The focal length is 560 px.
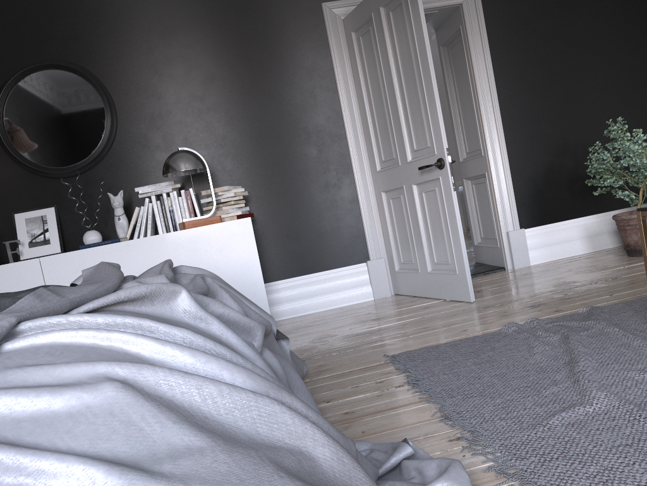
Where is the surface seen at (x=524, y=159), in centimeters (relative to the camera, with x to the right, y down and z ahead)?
(180, -85, 500)

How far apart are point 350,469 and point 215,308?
0.83 metres

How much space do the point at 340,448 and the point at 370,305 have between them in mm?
3489

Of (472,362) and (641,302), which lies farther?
(641,302)

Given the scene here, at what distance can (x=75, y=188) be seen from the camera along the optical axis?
4486 millimetres

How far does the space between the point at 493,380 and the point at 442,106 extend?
8699 millimetres

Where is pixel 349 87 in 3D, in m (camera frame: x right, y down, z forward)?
(0.22, -1.41, 4.74)

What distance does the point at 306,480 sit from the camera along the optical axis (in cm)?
98

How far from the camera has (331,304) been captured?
15.6 ft

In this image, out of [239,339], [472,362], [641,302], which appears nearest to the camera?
[239,339]

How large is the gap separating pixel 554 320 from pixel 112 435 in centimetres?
267

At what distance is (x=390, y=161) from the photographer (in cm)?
453

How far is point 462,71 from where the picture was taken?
5228mm

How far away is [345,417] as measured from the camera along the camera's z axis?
2207mm

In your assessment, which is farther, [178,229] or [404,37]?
[178,229]

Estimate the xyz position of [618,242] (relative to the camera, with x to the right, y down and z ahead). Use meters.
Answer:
(2.69, -0.11, 5.11)

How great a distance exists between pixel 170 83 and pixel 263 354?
3.28 metres

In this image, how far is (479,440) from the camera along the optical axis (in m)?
1.77

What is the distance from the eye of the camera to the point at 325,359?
3.17 m

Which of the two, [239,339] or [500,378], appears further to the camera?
[500,378]

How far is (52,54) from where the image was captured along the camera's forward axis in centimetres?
442

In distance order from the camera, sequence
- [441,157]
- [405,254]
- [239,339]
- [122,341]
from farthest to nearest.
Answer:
[405,254] > [441,157] > [239,339] > [122,341]

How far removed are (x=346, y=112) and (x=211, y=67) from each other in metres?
1.17
